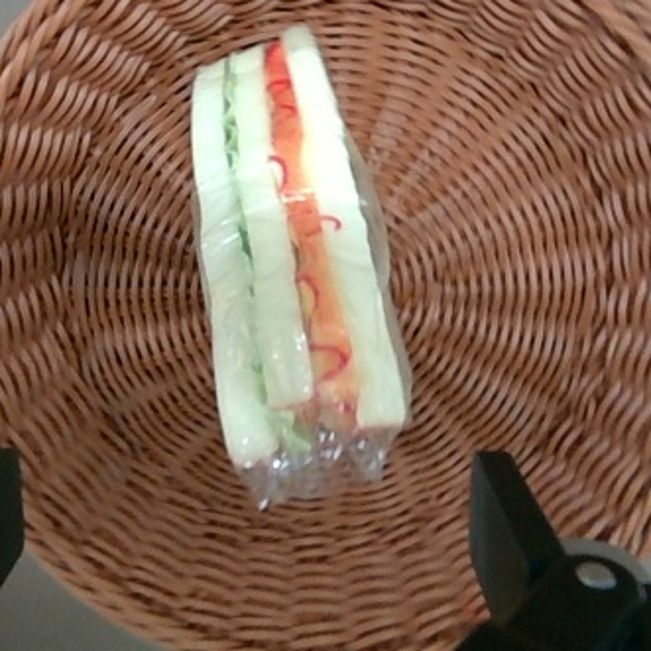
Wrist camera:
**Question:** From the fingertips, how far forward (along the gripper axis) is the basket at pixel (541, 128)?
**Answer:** 14.4 cm.

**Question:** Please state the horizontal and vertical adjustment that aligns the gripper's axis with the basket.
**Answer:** 10.4 cm right; 6.4 cm up.

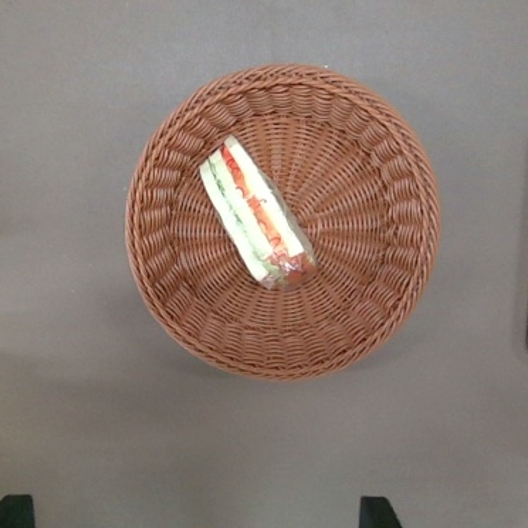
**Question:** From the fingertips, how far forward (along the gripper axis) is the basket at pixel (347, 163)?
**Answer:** 39.6 cm.

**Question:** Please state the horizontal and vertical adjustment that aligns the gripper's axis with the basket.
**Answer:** 11.5 cm right; 14.7 cm up.

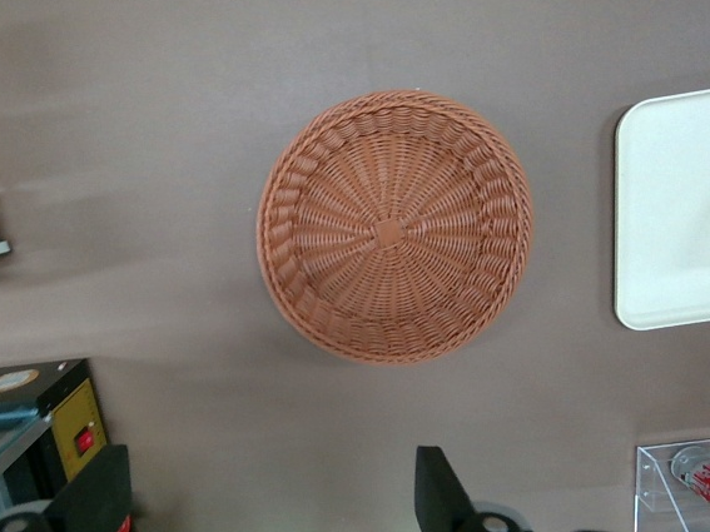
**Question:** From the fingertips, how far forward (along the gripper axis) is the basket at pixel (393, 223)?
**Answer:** 41.0 cm.

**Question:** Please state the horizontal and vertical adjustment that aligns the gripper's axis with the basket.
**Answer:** 10.7 cm right; 7.1 cm up.

